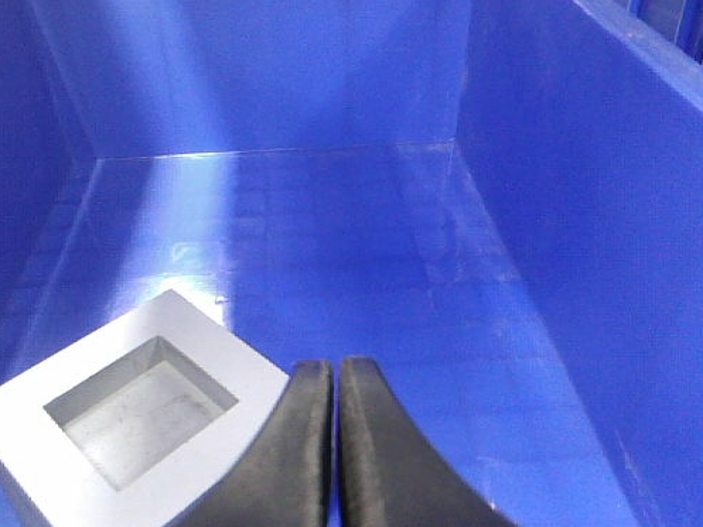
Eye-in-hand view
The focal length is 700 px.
The picture puts the surface at [171, 139] at a depth of 55 centimetres.
Seen from the camera, the surface at [584, 143] lies further off than the surface at [112, 379] by about 6 centimetres.
Comparing how far the surface at [204, 353] and the surface at [408, 147] are from the camera, the farther is the surface at [408, 147].
Subtracting the depth of the surface at [259, 437] from that of the surface at [176, 69] gives 42 centimetres.
